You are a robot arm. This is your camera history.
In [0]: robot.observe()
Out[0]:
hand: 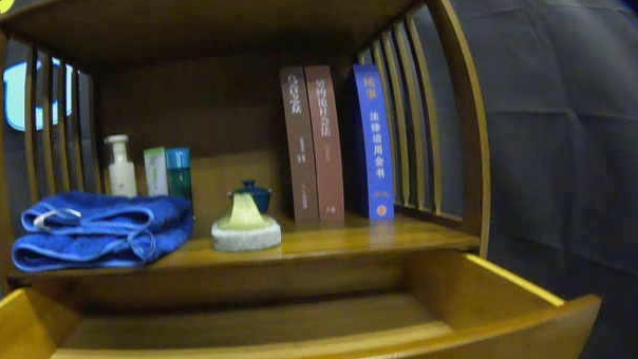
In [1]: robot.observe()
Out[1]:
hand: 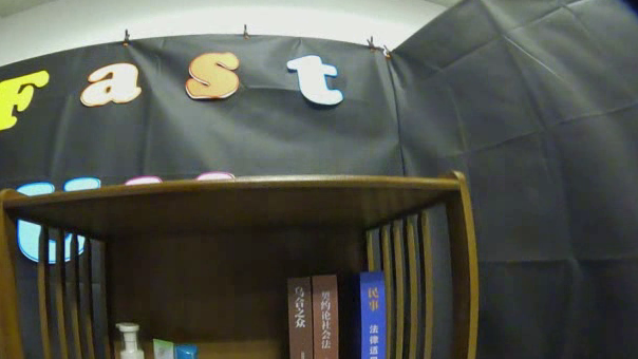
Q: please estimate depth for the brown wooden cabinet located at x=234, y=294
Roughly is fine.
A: 608 mm
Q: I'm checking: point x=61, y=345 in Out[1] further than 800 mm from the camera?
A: No
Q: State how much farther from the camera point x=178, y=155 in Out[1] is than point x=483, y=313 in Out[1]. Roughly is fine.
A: 240 mm
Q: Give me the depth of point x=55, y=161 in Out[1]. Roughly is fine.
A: 936 mm
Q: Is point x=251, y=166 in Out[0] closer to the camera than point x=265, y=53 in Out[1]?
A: Yes
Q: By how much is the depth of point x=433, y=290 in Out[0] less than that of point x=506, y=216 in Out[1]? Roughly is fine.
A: 495 mm
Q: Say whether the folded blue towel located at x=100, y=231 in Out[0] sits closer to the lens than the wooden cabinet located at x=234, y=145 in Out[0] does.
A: Yes
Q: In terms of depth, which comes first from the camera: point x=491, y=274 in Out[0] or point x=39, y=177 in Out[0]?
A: Point x=491, y=274 in Out[0]
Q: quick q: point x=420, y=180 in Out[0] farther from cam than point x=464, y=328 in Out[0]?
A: Yes
